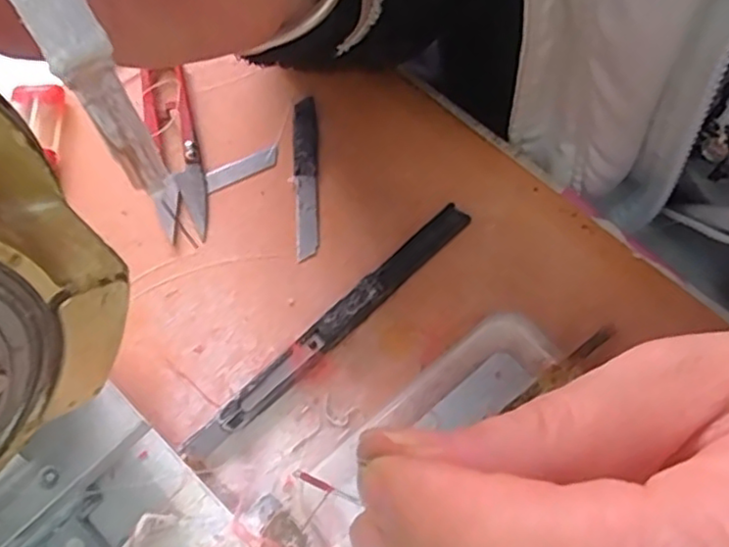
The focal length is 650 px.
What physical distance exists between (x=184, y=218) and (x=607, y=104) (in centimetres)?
17.4

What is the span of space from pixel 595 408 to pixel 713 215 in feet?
0.683

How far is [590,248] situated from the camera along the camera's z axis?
0.890 feet

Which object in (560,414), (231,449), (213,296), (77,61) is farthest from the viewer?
(213,296)

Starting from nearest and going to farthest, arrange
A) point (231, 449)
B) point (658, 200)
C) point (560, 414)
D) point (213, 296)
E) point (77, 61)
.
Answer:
point (77, 61) → point (560, 414) → point (231, 449) → point (213, 296) → point (658, 200)

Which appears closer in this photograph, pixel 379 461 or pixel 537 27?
pixel 379 461

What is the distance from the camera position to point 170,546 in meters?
0.199

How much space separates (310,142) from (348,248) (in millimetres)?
53

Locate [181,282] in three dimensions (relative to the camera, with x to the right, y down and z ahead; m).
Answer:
(-0.073, 0.004, 0.262)

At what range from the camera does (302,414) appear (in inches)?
9.44

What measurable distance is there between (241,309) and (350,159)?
0.272ft

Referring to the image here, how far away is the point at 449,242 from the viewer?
0.270 meters

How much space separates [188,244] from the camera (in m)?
0.269

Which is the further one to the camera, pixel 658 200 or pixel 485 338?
pixel 658 200

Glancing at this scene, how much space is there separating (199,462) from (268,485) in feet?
0.085

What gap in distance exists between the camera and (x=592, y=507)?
67 mm

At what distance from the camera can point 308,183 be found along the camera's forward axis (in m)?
0.283

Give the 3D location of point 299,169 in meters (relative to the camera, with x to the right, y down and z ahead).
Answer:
(-0.028, -0.045, 0.284)

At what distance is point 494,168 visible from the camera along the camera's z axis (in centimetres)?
28.9

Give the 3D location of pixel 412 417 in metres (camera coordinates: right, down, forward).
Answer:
(0.017, 0.052, 0.239)

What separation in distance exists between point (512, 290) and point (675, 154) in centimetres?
8.3

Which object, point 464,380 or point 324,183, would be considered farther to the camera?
point 324,183

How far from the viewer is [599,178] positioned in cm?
28.7
